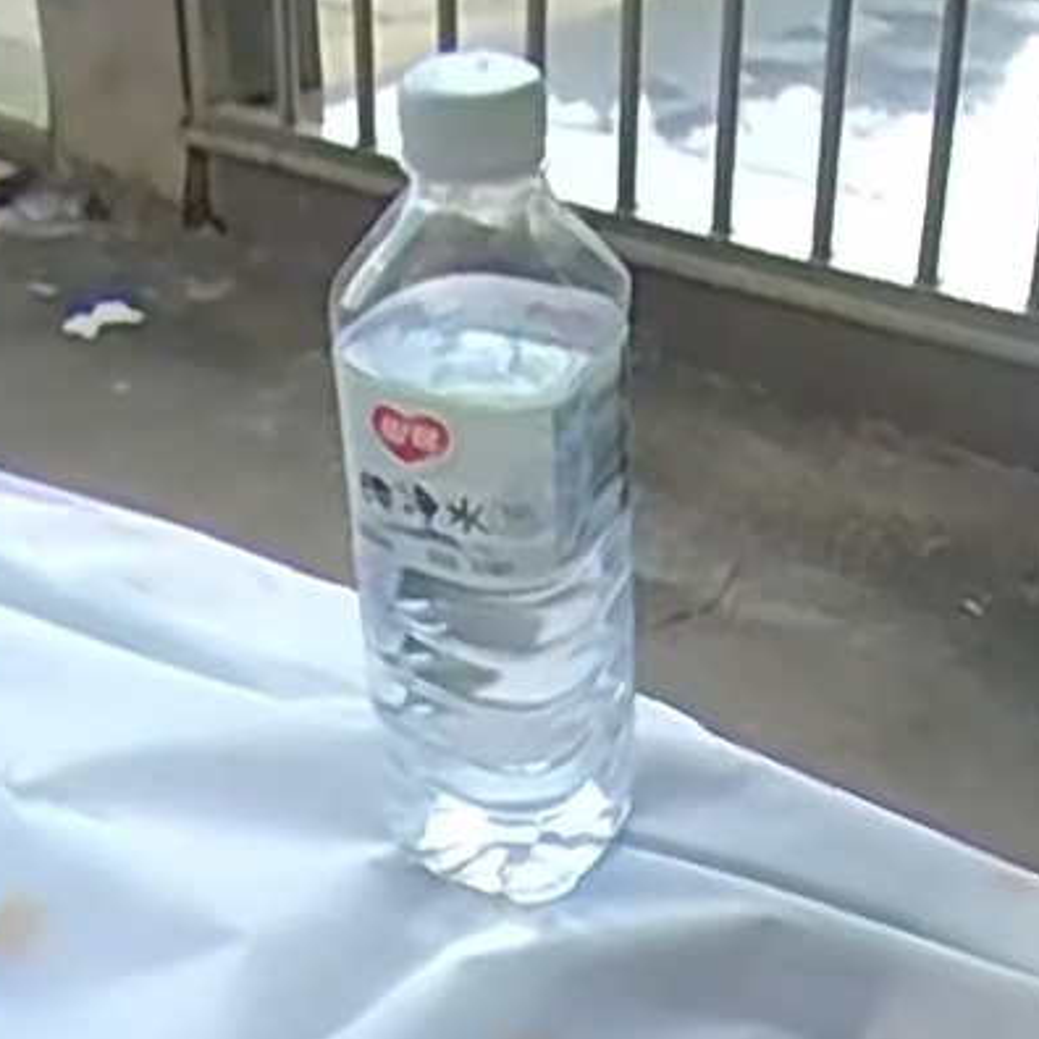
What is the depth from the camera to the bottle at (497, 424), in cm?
47.1
